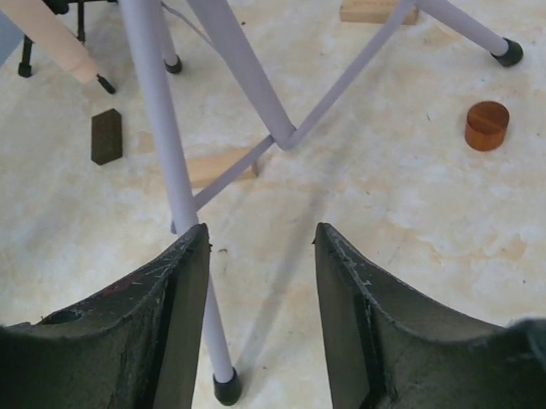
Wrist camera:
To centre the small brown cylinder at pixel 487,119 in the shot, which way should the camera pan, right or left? right
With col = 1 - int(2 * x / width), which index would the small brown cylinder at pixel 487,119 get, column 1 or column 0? column 0
